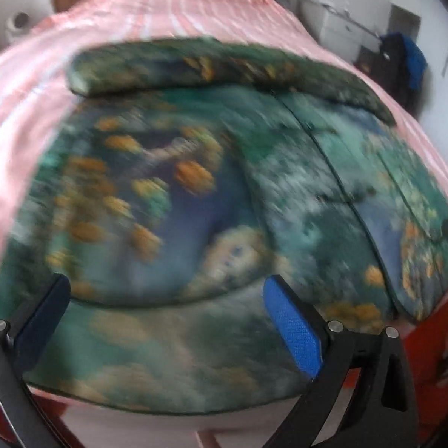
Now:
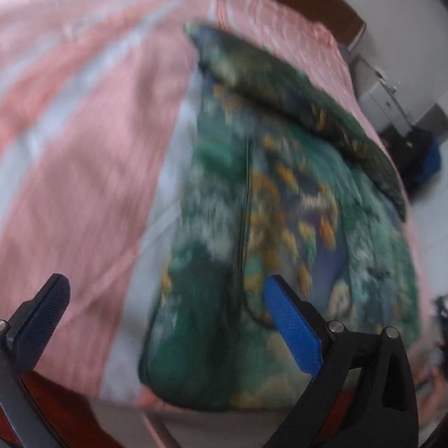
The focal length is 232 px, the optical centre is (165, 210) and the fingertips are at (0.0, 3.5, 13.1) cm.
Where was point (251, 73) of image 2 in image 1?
[99, 73]
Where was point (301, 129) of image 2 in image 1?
[183, 90]
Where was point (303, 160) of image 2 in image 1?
[164, 118]
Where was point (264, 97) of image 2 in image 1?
[122, 85]
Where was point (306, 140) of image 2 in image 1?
[185, 96]
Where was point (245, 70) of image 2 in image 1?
[96, 74]
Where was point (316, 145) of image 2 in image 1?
[205, 95]
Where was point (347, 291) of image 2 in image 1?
[257, 238]
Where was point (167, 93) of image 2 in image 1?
[41, 131]
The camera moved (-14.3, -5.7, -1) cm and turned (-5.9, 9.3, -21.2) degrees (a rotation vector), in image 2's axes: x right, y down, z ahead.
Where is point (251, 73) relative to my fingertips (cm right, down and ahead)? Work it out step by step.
In image 1: (99, 73)
Lens distortion: too large to triangulate
Depth by eye: about 23.2 cm
Right of the camera: about 10.5 cm
Down from the camera: about -16.7 cm
From the fingertips = (right, down, depth) - fingertips = (10.5, -16.7, 23.2) - (0.0, 3.5, 13.1) = (10.5, -20.2, 10.1) cm
Is that point where the fingertips would close? no
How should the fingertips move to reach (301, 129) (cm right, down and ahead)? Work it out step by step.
In image 1: (183, 90)
Lens distortion: too large to triangulate
Depth by eye: about 25.5 cm
Right of the camera: about 18.1 cm
Down from the camera: about -10.7 cm
From the fingertips = (right, down, depth) - fingertips = (18.1, -10.7, 25.5) - (0.0, 3.5, 13.1) = (18.1, -14.2, 12.4) cm
Is that point where the fingertips would close? no
